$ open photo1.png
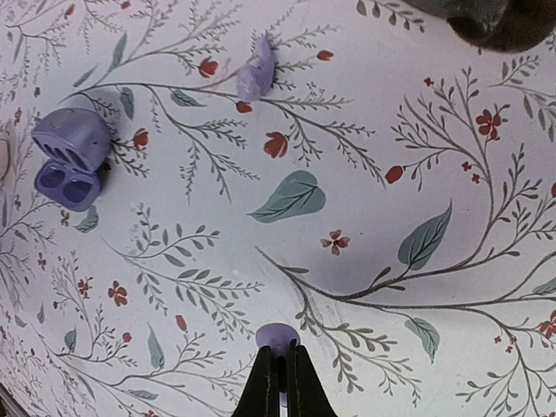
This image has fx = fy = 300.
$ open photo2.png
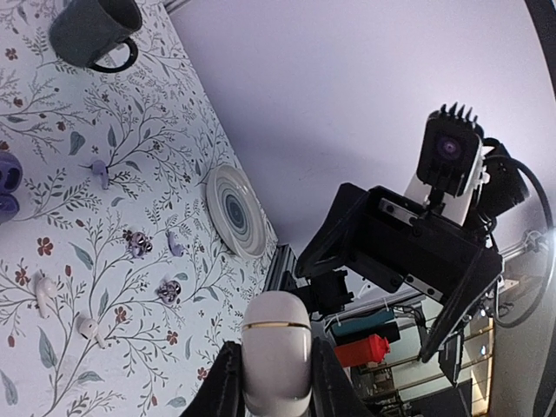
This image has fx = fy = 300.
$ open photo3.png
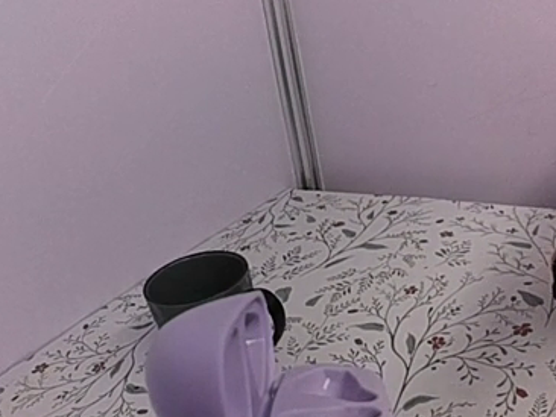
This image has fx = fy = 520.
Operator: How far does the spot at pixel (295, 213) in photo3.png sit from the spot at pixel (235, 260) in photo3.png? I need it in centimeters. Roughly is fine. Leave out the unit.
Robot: 32
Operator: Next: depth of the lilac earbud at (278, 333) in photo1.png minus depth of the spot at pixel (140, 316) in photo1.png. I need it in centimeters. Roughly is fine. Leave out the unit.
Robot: -6
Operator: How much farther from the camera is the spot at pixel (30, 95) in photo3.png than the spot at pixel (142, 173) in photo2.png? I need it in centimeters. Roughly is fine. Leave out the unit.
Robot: 15
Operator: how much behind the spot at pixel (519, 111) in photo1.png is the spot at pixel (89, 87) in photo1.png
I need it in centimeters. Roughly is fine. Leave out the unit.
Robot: 6
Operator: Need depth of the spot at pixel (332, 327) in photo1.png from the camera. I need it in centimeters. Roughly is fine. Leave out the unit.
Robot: 13
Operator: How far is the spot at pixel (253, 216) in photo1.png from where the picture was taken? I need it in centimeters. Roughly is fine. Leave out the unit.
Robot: 13
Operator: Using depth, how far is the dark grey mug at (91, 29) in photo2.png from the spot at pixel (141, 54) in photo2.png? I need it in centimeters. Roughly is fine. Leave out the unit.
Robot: 21
